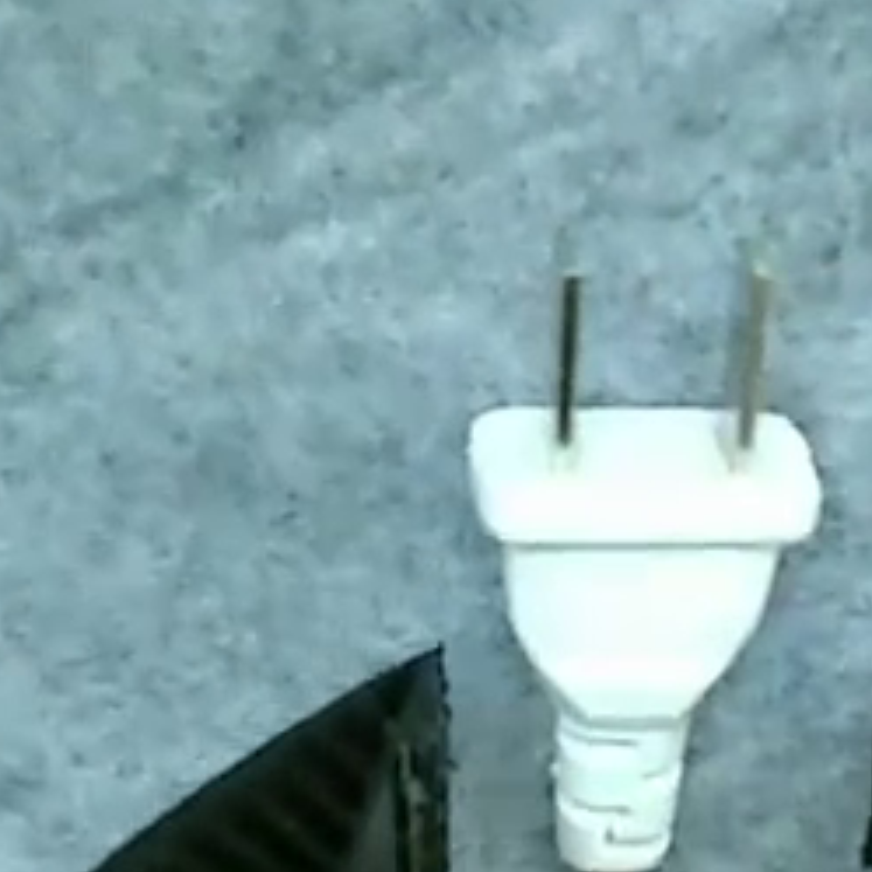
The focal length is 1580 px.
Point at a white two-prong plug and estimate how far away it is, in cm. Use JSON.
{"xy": [642, 523], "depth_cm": 11.0}
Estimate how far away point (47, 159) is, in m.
0.106
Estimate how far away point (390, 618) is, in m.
0.124
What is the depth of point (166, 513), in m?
0.119
